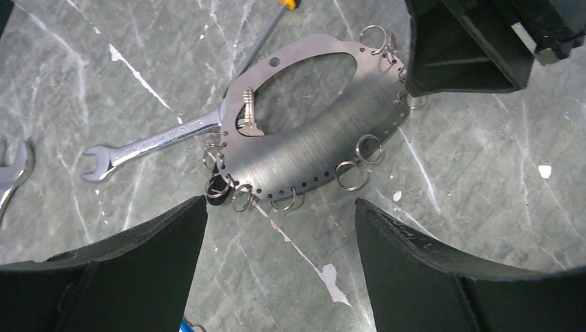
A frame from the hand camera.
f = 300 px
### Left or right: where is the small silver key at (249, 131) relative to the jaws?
Pretty sure it's left.

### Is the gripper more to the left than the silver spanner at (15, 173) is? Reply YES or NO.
NO

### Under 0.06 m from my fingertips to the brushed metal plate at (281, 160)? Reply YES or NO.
NO

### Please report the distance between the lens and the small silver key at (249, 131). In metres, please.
It's 0.251 m away.

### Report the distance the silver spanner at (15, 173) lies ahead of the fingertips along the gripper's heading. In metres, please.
0.090 m in the pointing direction.

